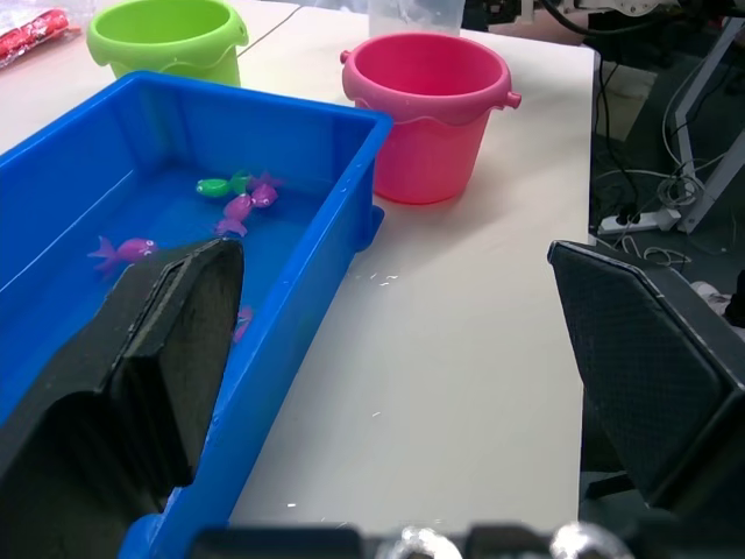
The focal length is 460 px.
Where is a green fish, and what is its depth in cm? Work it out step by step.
Position in the image: (207, 186)
Edges: (198, 192), (248, 181)
Size in pixels = sqrt((248 - 198)^2 + (192 - 181)^2) = 51 px
Physical size: about 3.6 cm
Distance from the camera = focal length * physical size / size in pixels = 460 * 3.6 / 51 = 32.5 cm
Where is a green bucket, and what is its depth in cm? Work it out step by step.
Position in the image: (161, 46)
Edges: (89, 33), (244, 44)
Size in pixels = sqrt((244 - 89)^2 + (44 - 33)^2) = 155 px
Physical size: about 11.1 cm
Distance from the camera = focal length * physical size / size in pixels = 460 * 11.1 / 155 = 32.9 cm
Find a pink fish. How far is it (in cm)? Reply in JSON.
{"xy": [236, 210], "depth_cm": 31.1}
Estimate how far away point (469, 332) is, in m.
0.275
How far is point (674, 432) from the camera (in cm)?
6.3
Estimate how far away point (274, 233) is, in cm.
31.1
